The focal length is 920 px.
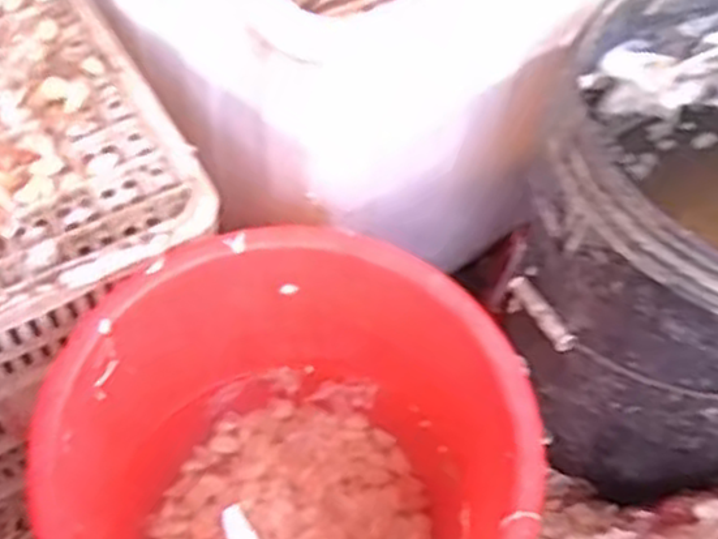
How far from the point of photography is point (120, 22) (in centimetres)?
88.6

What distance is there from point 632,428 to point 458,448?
0.146 metres

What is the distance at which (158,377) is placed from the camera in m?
0.750

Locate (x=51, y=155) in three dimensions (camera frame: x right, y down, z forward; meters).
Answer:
(-0.252, -0.090, 0.764)

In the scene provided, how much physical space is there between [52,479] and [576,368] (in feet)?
1.463

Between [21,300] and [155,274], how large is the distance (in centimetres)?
10.7

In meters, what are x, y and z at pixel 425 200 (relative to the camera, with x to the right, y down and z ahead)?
(0.058, -0.059, 0.864)

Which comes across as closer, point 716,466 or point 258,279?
point 258,279

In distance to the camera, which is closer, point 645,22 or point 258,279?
point 258,279

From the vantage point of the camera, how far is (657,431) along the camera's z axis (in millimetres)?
777

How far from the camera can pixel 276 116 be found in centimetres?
75.6

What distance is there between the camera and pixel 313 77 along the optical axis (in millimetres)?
709

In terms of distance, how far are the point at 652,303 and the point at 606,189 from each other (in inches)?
3.32

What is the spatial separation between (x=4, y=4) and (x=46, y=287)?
31.4 centimetres

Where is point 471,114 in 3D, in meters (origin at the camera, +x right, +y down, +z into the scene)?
(0.090, -0.123, 0.797)

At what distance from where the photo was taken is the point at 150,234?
72.4 centimetres

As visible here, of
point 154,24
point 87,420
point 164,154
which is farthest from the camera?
point 154,24

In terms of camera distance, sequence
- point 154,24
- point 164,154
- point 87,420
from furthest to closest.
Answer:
point 154,24
point 164,154
point 87,420

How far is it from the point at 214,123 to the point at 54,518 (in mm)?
404

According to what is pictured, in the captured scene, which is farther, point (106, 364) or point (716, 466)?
point (716, 466)

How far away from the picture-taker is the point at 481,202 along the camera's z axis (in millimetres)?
913

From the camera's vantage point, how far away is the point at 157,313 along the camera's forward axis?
27.47 inches

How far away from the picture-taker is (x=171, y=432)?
0.812m
